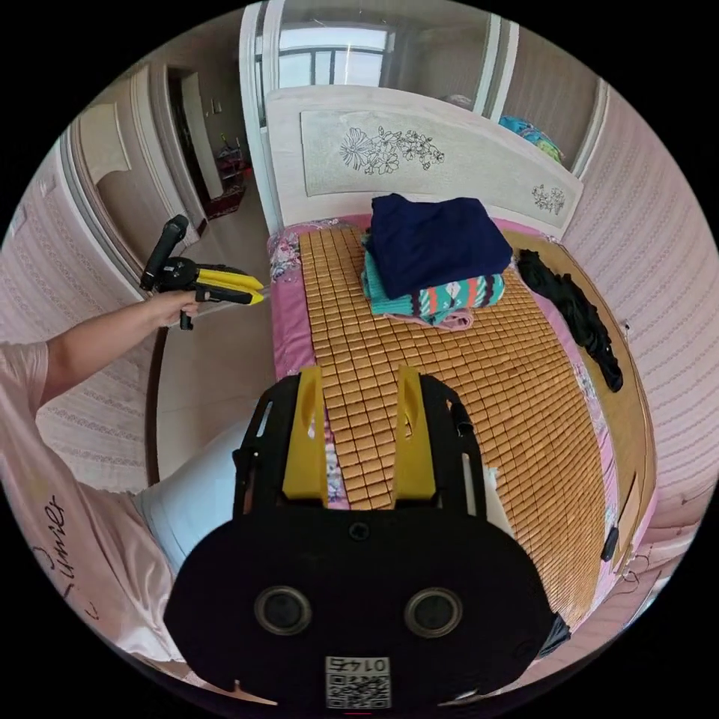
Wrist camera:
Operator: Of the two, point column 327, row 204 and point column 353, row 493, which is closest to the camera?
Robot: point column 353, row 493
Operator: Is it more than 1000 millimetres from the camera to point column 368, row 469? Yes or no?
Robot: No
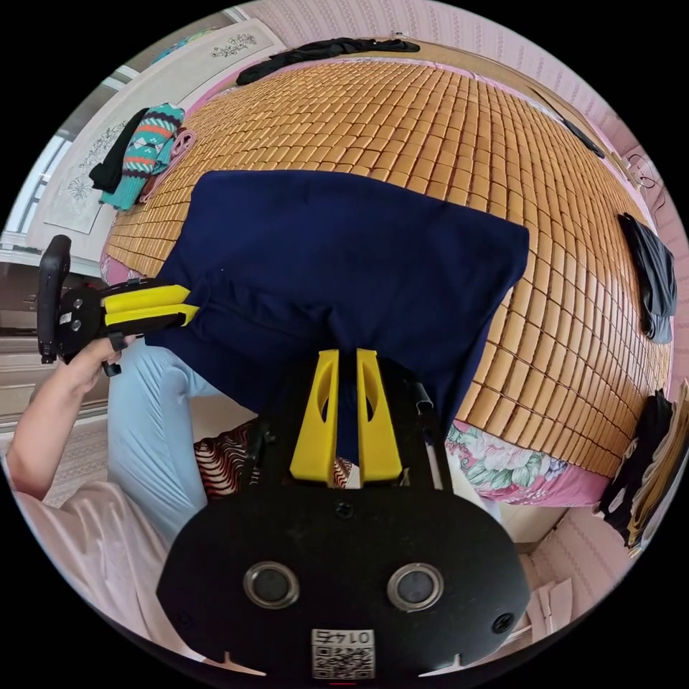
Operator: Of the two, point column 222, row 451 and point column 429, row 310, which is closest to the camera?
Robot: point column 429, row 310
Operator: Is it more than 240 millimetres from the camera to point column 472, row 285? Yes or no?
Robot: No
